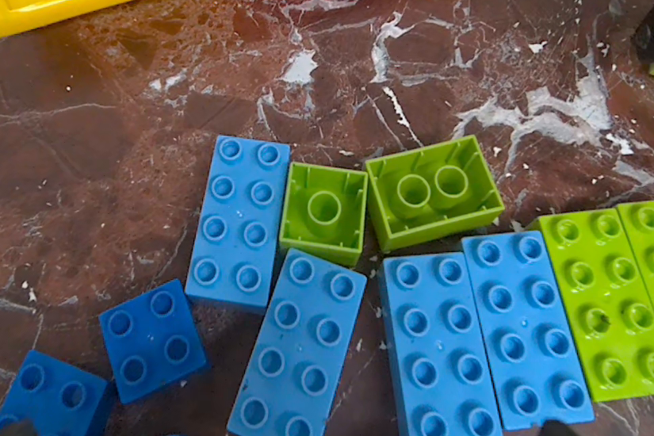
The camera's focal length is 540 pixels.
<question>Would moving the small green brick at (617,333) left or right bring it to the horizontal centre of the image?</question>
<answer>left</answer>
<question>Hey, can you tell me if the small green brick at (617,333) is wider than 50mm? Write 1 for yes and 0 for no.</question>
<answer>0</answer>
